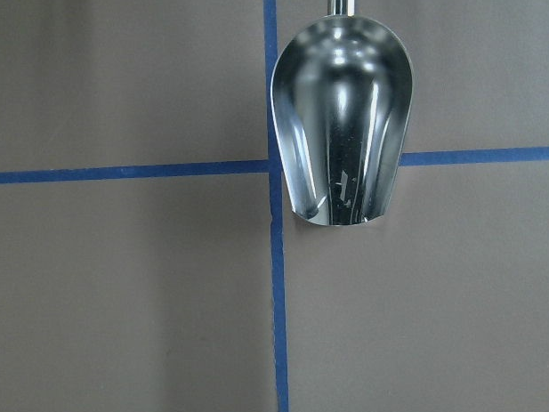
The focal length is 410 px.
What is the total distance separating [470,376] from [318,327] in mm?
121

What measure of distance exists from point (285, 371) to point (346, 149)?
0.183 meters

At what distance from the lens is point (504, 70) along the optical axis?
1.013 feet

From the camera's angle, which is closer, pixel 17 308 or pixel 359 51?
pixel 359 51

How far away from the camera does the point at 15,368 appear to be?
356 millimetres

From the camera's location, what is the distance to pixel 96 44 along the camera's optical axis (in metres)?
0.342

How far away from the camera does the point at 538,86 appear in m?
0.306

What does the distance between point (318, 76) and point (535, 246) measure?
20.8 centimetres

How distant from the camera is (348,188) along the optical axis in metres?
0.302

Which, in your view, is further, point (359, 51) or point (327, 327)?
point (327, 327)

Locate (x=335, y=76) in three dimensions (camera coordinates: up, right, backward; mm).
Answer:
(91, 43, -286)

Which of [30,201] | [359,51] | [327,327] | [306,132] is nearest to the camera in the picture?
[359,51]

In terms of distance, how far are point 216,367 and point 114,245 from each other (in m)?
0.131

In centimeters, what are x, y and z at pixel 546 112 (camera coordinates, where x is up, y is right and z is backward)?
(7.0, 20.5, -30.6)

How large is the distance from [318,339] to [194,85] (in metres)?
0.228

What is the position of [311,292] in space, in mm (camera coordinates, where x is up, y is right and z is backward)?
(-69, 30, -328)

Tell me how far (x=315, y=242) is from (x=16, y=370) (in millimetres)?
280

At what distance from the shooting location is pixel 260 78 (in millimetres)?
329

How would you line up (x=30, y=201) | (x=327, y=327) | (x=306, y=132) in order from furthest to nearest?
(x=30, y=201) → (x=327, y=327) → (x=306, y=132)

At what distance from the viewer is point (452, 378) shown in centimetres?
31.8

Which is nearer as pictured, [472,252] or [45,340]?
[472,252]

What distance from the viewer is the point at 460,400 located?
31.8cm

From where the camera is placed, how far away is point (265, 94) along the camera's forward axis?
0.329m
